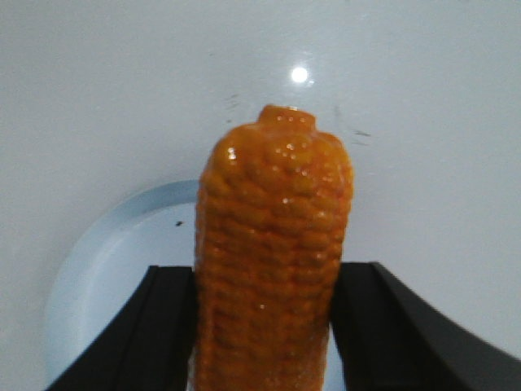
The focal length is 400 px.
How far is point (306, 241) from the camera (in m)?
0.096
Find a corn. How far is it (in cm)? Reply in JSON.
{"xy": [275, 195], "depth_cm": 9.2}
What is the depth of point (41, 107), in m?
0.275
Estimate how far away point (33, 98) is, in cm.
27.7
